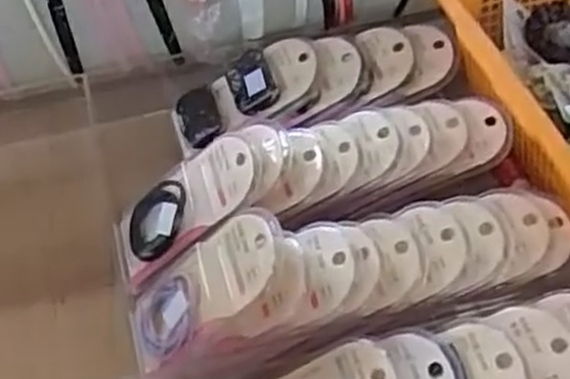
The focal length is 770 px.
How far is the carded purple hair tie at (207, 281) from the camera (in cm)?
51.0
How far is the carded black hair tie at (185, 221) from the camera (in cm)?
57.6
